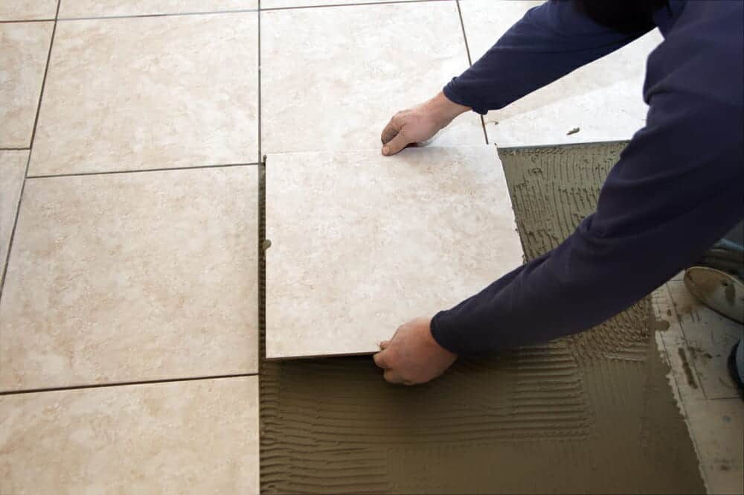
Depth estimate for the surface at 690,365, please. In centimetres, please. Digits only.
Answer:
136.7
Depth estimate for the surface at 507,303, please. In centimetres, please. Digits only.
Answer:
110.3
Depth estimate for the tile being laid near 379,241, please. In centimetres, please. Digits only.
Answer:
139.3
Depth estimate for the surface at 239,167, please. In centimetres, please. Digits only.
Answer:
152.9
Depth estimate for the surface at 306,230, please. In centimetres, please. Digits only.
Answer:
139.8
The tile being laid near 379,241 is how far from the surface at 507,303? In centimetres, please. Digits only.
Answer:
33.9
